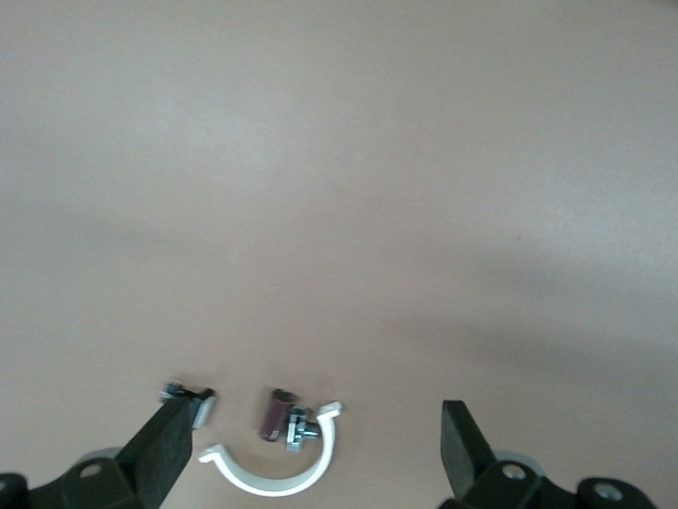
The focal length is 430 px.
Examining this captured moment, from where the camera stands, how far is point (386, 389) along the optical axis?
1.793 ft

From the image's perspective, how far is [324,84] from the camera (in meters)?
0.498

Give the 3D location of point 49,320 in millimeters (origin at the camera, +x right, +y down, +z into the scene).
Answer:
(-385, 88, 565)

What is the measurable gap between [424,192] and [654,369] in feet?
1.191

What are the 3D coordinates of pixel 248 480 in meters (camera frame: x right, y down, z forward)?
(-0.121, 0.306, 0.566)

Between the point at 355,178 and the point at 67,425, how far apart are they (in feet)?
1.708

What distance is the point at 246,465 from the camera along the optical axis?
57.6 centimetres

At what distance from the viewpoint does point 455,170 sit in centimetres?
50.2

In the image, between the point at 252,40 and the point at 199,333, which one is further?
the point at 199,333

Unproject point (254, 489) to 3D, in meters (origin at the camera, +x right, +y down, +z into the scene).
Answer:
(-0.112, 0.313, 0.558)

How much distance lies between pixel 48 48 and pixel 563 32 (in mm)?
598

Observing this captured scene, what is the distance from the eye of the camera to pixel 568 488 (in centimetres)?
54.9

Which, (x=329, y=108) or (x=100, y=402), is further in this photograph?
(x=100, y=402)

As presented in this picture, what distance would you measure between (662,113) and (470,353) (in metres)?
0.351

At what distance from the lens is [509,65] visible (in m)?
0.482

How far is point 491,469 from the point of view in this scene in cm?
11.0

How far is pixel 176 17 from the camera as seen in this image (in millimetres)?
499

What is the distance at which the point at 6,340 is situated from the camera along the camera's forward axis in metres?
0.573

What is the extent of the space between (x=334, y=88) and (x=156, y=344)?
0.396 meters

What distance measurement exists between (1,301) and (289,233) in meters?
0.400
